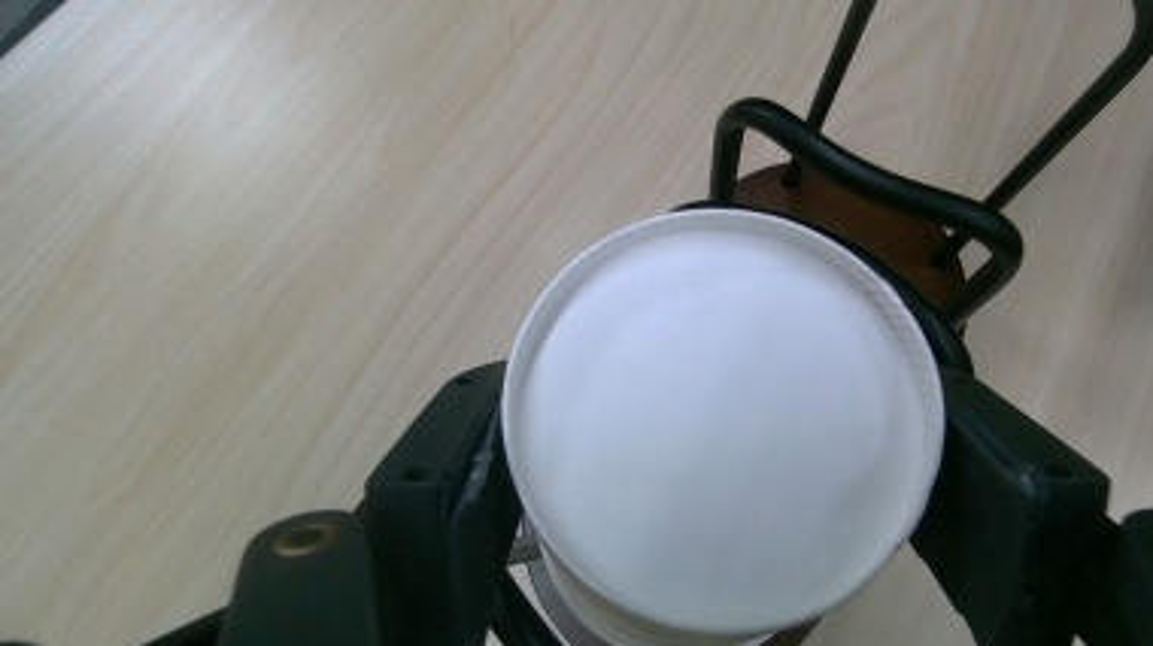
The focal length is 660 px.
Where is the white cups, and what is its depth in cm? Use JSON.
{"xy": [723, 441], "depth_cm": 7.9}
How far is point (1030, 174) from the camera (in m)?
0.195
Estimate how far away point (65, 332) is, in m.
0.249
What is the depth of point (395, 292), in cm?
25.5
